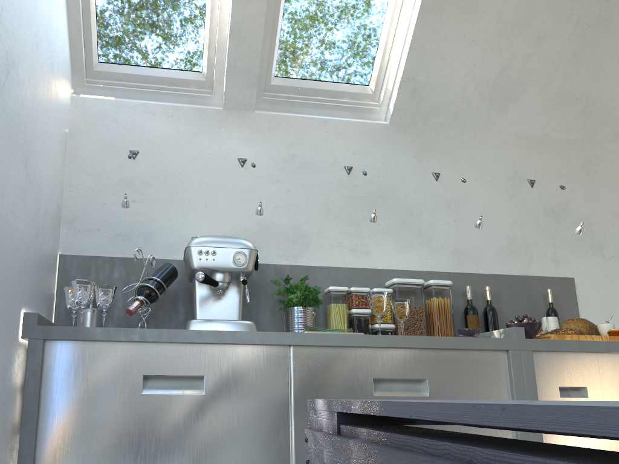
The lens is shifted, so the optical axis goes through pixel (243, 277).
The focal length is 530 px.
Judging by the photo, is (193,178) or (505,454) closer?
(505,454)

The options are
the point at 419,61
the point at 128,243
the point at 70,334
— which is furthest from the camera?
the point at 419,61

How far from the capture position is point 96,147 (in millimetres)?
2794

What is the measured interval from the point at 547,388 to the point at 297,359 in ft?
3.65

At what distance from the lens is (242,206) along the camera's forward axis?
9.32 ft

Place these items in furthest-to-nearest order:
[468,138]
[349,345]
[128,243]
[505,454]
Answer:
1. [468,138]
2. [128,243]
3. [349,345]
4. [505,454]

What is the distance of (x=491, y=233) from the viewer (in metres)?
3.03

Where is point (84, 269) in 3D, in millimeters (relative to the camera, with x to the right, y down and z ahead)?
(-793, -40, 2633)

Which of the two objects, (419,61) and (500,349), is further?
(419,61)

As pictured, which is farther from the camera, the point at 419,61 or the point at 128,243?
the point at 419,61

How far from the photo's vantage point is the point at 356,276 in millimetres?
2841

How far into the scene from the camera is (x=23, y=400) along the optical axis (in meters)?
1.94

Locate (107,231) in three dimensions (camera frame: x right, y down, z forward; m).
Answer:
(-0.70, -0.23, 2.70)

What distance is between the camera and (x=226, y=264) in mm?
2361

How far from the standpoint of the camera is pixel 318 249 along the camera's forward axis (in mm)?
2853

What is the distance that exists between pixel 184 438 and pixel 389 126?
214cm

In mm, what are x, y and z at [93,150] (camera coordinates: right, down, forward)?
(-785, -666, 2787)

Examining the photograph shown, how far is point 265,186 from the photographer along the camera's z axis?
2.89m

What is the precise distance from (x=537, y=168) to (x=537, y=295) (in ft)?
2.59

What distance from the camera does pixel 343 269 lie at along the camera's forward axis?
2837 millimetres

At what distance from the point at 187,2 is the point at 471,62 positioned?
1.59 m

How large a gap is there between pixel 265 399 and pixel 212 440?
0.26 meters

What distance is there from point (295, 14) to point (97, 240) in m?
1.63
